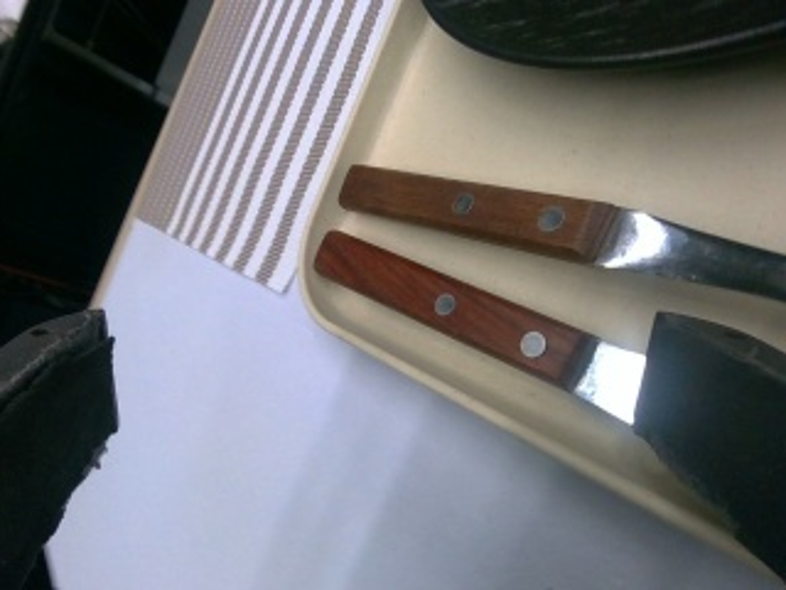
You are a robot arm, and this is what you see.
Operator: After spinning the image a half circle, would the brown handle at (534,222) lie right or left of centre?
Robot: left
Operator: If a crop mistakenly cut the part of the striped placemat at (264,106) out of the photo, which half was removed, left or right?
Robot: left
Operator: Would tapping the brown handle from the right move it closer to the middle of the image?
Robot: yes
